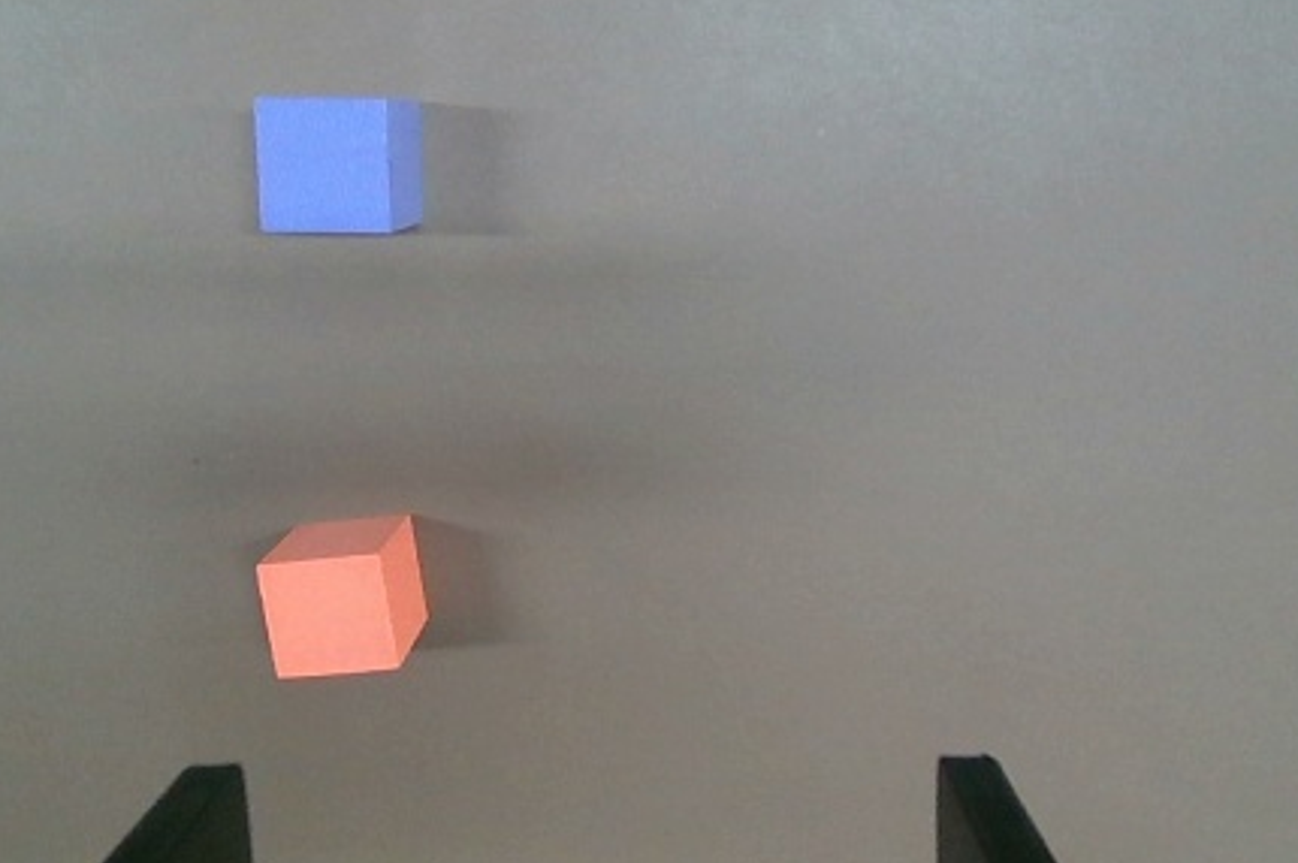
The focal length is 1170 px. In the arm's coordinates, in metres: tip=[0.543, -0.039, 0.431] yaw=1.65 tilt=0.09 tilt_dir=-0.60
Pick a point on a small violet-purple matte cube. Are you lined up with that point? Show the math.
Small violet-purple matte cube: pixel (339, 170)
Where the gripper would land: (691, 311)
Error right in the picture ≈ -0.155 m
Error up in the picture ≈ 0.074 m
Picture right, in the arm's axes = (cos(yaw), sin(yaw)) = (cos(1.65), sin(1.65)) = (-0.079, 0.997)
Picture up, in the arm's axes = (-sin(yaw), cos(yaw)) = (-0.997, -0.079)
Move = error right × picture right + error up × picture up = -0.155 × (-0.079, 0.997) + 0.074 × (-0.997, -0.079) = (-0.062, -0.160) m
Target = tip + move = (0.543, -0.039) + (-0.062, -0.160) = (0.481, -0.199) m
Distance to move = √((-0.062)² + (-0.160)²) = 0.172 m
Lined up (within 0.02 m)? 0.172 ≥ 0.02, so no
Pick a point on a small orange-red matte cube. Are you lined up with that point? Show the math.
Small orange-red matte cube: pixel (345, 598)
Where the gripper would land: (691, 311)
Error right in the picture ≈ -0.168 m
Error up in the picture ≈ -0.130 m
Picture right, in the arm's axes = (cos(yaw), sin(yaw)) = (cos(1.65), sin(1.65)) = (-0.079, 0.997)
Picture up, in the arm's axes = (-sin(yaw), cos(yaw)) = (-0.997, -0.079)
Move = error right × picture right + error up × picture up = -0.168 × (-0.079, 0.997) + (-0.130) × (-0.997, -0.079) = (0.143, -0.157) m
Target = tip + move = (0.543, -0.039) + (0.143, -0.157) = (0.686, -0.196) m
Distance to move = √(0.143² + (-0.157)²) = 0.212 m
Lined up (within 0.02 m)? 0.212 ≥ 0.02, so no
